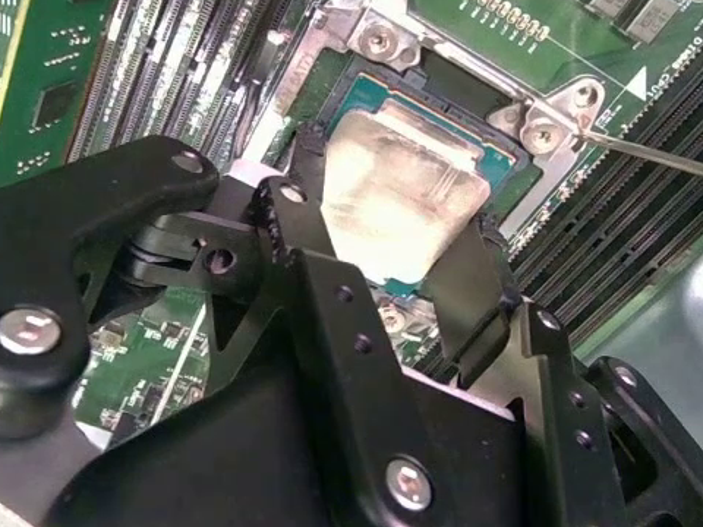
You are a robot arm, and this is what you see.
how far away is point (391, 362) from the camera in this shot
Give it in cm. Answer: 7.9 centimetres.
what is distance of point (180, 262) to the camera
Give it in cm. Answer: 10.2 centimetres.
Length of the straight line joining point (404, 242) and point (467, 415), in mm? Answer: 71 millimetres.
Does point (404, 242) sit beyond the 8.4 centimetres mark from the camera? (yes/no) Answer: Yes.
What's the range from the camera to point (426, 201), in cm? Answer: 14.6 centimetres.
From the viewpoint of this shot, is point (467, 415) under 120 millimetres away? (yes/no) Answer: Yes.
